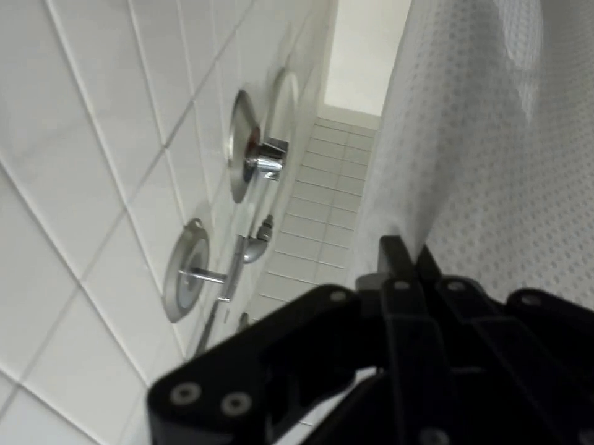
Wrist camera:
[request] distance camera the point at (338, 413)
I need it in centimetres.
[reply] 8.4
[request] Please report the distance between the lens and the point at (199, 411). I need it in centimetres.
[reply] 8.3
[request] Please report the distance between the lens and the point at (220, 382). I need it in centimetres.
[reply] 9.0
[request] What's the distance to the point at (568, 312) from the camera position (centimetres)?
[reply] 11.1
